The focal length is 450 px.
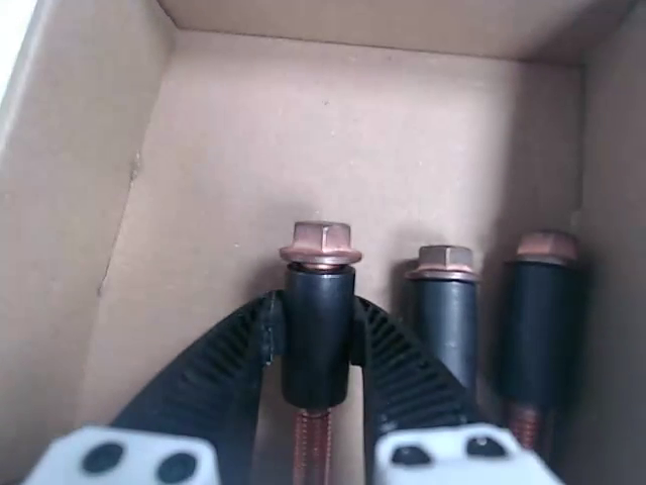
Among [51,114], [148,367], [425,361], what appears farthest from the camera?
[148,367]

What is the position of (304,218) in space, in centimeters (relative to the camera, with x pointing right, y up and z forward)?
(-0.9, 0.8, 15.1)

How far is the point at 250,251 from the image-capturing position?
15.0cm

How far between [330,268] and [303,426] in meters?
0.043

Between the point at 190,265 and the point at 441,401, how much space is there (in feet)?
0.312

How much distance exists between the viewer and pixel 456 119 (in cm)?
15.2

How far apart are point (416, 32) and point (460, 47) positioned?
1.7 centimetres

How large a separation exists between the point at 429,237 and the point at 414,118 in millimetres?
42

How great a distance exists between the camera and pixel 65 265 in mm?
134

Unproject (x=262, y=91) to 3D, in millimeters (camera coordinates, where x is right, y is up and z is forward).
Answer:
(-25, 54, 162)

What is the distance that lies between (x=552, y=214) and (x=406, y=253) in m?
0.047

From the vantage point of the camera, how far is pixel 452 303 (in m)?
0.122

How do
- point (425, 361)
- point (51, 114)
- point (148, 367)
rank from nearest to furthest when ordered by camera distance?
point (425, 361), point (51, 114), point (148, 367)

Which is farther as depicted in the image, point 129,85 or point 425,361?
point 129,85

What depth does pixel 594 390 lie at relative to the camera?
12.2cm

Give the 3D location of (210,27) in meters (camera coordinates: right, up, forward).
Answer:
(-0.044, 0.078, 0.166)

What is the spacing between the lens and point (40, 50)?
0.384 feet

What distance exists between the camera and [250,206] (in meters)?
0.154

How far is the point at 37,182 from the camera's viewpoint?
0.396 ft

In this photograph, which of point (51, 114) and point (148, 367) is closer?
point (51, 114)

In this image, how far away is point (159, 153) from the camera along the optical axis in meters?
0.161

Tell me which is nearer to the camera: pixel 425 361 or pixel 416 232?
pixel 425 361

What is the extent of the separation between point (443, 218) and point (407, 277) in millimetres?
26
